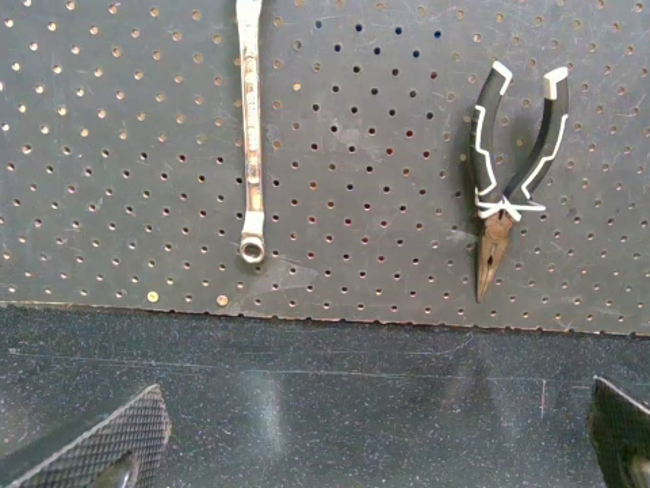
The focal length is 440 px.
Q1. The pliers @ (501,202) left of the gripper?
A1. No

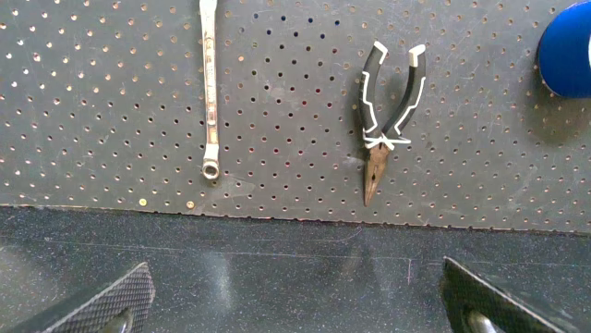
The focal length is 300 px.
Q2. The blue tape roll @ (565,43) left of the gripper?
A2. No

